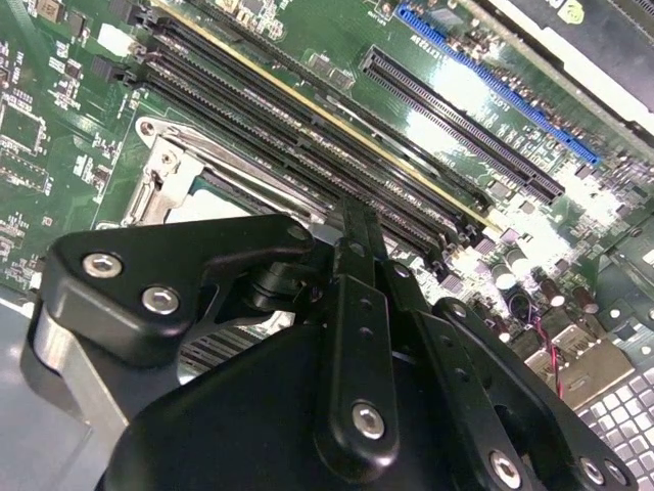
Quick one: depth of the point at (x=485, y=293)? 19.1 cm
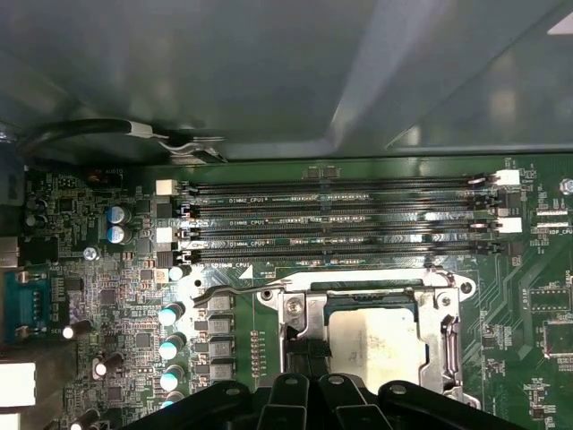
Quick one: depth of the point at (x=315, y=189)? 16.9 cm
